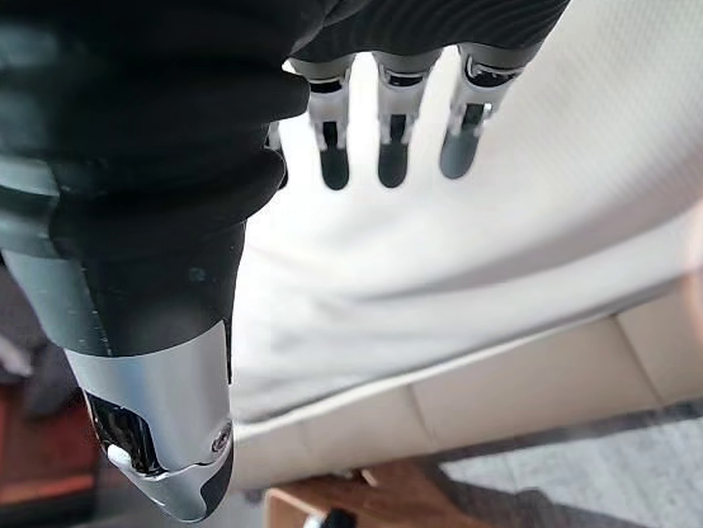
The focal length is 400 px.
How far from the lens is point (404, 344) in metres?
0.363

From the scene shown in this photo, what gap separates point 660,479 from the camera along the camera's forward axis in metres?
0.465

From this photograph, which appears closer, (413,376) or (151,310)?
(151,310)

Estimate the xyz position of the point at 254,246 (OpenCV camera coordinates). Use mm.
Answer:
(-91, -17, 377)

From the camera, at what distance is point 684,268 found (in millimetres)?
269

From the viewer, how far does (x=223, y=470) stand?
86mm

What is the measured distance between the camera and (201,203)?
0.058 metres

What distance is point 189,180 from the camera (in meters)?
0.057

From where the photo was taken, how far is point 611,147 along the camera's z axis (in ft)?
0.741

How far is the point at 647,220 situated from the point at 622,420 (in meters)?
0.366

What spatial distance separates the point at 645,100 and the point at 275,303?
299mm

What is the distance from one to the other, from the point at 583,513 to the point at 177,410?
623 millimetres

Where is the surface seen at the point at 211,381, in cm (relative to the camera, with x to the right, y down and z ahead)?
(-2.7, 2.2, 7.5)

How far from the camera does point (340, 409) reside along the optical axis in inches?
20.04

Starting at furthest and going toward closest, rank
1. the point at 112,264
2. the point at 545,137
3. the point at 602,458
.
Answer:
the point at 602,458 > the point at 545,137 > the point at 112,264

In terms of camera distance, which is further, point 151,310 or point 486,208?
point 486,208

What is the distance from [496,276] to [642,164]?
0.104 meters
